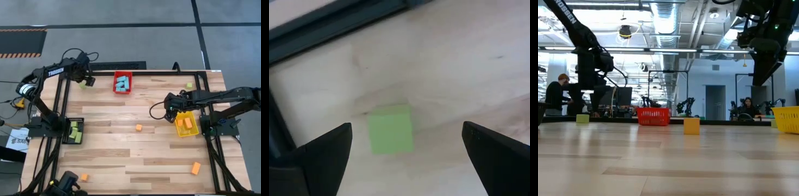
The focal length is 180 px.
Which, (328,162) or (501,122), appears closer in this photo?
(328,162)

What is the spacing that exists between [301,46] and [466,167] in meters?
0.168

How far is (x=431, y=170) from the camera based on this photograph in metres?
0.156

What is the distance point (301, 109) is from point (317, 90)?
0.075 feet

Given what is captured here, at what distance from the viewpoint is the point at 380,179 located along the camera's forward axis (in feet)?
0.521

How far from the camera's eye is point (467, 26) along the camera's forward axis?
13.7cm

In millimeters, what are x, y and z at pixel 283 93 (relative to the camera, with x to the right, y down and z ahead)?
(-101, -4, 147)

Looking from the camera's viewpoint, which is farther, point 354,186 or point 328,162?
point 354,186

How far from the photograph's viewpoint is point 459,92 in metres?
0.145

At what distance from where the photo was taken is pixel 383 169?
15.7 cm

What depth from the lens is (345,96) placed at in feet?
0.483

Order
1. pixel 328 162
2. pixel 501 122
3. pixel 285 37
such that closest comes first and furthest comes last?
pixel 328 162 < pixel 285 37 < pixel 501 122

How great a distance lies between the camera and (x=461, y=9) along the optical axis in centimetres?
13.5

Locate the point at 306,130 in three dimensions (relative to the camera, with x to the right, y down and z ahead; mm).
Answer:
(-83, 29, 152)

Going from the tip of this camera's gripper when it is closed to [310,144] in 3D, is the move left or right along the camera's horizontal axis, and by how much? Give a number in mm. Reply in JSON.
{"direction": "left", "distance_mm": 43}

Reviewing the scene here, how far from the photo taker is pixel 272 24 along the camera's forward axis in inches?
5.47

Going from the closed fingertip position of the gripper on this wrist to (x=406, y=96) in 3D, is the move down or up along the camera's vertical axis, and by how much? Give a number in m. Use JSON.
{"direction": "up", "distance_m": 0.021}

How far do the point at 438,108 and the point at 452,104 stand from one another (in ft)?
0.038

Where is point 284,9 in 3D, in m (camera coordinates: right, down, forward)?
(-0.093, -0.071, 0.137)

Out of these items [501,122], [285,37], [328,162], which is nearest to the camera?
[328,162]

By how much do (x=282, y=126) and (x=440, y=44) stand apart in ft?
0.492

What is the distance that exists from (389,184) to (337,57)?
121mm

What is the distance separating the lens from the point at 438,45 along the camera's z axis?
0.458 feet

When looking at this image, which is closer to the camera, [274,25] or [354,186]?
[274,25]

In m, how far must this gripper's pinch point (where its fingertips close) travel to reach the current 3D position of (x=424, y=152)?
0.055

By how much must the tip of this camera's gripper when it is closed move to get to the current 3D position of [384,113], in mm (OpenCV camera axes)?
(-16, -9, 19)

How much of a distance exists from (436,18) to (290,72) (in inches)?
5.02
